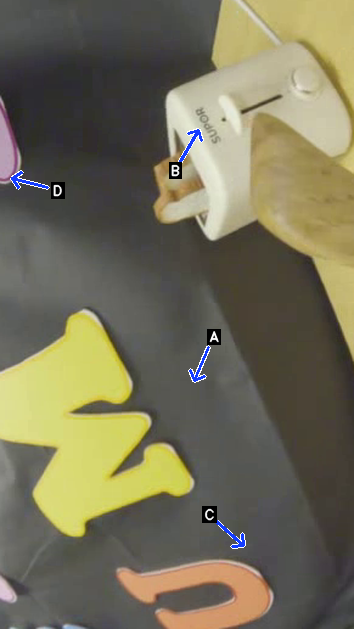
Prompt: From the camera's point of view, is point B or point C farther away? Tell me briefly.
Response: Point C, it's more distant.

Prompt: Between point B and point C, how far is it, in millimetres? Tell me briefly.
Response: Around 722 mm, point to point.

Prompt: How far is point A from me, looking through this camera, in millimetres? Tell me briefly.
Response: The camera is 599 mm from point A.

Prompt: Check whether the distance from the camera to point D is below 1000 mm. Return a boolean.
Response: True

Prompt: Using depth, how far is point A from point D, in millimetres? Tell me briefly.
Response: Straight line: 423 mm.

